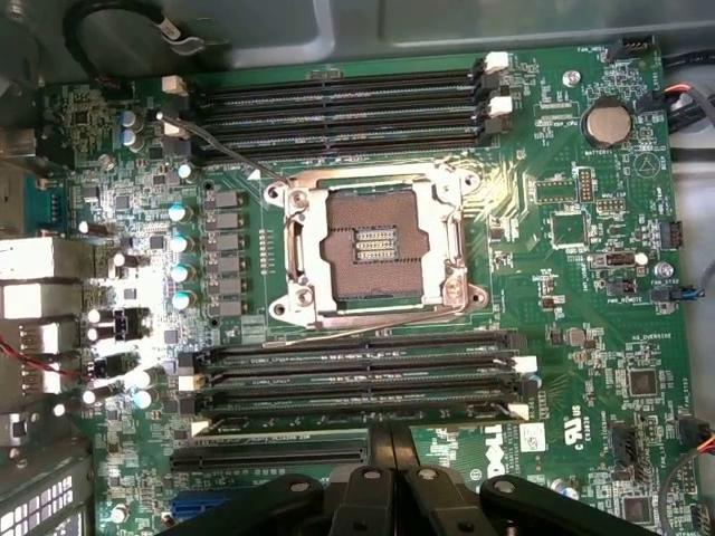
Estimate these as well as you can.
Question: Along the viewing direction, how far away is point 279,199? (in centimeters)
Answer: I'd estimate 21.3 cm.

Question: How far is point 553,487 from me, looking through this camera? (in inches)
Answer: 8.0 in, roughly.

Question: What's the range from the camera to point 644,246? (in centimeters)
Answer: I'd say 20.6 cm.

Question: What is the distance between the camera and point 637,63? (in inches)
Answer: 8.2 in or so.

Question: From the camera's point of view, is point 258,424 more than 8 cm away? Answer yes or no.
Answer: yes

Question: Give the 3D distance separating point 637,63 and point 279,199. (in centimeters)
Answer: Close to 18.4 cm.

